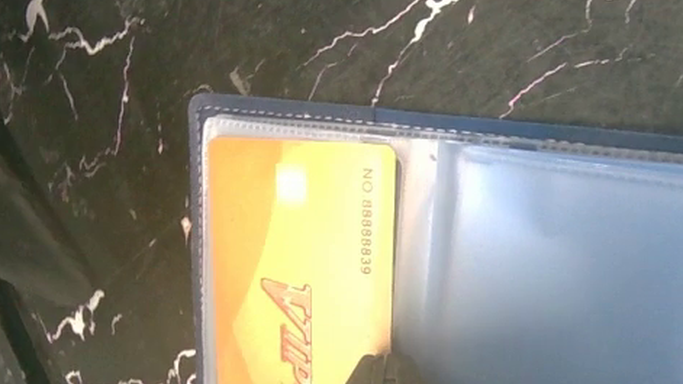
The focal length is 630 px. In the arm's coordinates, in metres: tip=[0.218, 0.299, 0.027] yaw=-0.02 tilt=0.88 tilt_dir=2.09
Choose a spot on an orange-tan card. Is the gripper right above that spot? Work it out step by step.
Orange-tan card: pixel (300, 193)
Where the gripper would land: (388, 349)
Offset right in the picture ≈ -0.015 m
Offset up in the picture ≈ 0.039 m
Picture right, in the arm's axes = (cos(yaw), sin(yaw)) = (cos(-0.02), sin(-0.02)) = (1.000, -0.020)
Picture up, in the arm's axes = (-sin(yaw), cos(yaw)) = (0.020, 1.000)
Move = offset right × picture right + offset up × picture up = -0.015 × (1.000, -0.020) + 0.039 × (0.020, 1.000) = (-0.014, 0.039) m
Target = tip + move = (0.218, 0.299) + (-0.014, 0.039) = (0.204, 0.338) m
Distance to move = √((-0.014)² + 0.039²) = 0.041 m
Lined up (within 0.02 m)? 0.041 ≥ 0.02, so no
